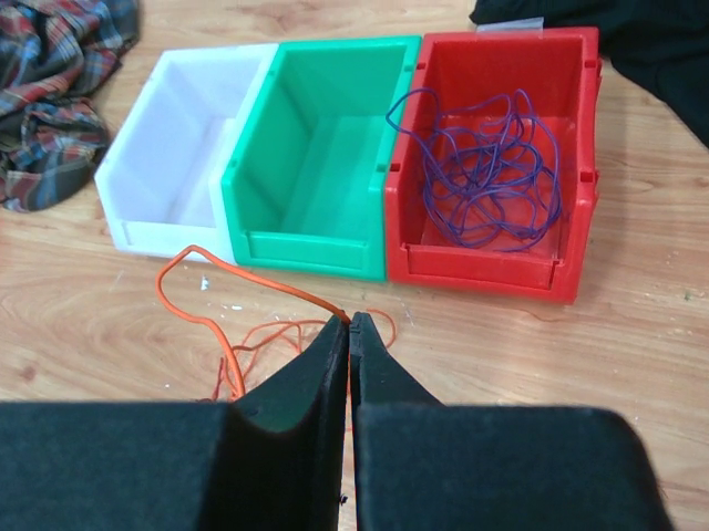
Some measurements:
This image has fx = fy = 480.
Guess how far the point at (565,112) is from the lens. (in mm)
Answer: About 367 millimetres
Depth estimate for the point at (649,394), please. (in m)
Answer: About 0.275 metres
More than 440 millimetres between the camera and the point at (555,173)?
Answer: No
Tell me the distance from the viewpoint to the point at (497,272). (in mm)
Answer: About 295 millimetres
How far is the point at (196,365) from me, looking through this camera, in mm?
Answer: About 374 millimetres
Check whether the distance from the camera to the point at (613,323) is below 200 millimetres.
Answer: No
